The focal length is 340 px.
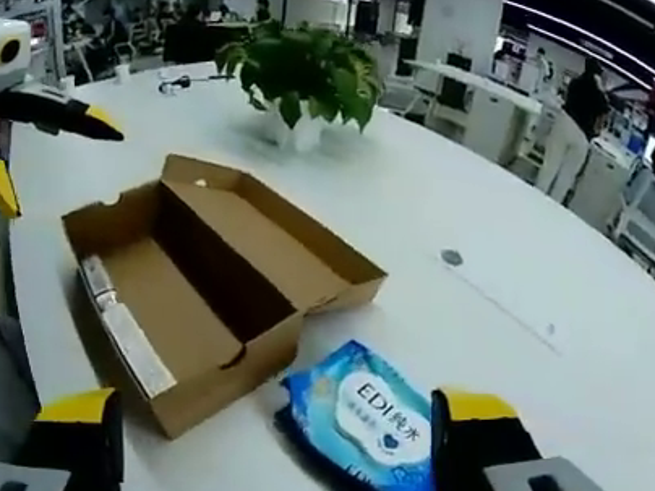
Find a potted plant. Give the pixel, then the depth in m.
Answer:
[307, 73], 0.621 m

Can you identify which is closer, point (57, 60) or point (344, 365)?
point (344, 365)

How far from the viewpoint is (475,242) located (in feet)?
1.964

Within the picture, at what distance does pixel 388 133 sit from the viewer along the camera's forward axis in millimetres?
969

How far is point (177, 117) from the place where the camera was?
2.865 ft

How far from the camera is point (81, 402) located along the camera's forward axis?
0.254ft

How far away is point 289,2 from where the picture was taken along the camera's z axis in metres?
5.446

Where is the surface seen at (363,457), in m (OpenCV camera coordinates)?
(0.036, 0.175, 0.244)

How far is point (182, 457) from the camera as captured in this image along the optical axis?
24.6 centimetres

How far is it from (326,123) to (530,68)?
5.036 m

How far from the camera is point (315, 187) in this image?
2.137ft

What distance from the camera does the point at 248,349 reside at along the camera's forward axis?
0.260 metres

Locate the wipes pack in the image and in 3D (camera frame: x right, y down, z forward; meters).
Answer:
(368, 422), at (0.041, 0.153, 0.270)

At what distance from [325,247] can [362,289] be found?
0.387ft

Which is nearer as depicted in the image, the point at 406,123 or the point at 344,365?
the point at 344,365

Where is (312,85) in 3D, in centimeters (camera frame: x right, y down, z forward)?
(-2.3, -32.4, 63.9)

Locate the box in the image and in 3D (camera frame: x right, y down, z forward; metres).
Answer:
[209,284], at (-0.144, 0.048, 0.402)

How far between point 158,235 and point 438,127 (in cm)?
404.6

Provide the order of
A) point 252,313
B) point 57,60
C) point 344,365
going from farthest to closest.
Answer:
point 57,60, point 252,313, point 344,365

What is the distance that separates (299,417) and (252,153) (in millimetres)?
601
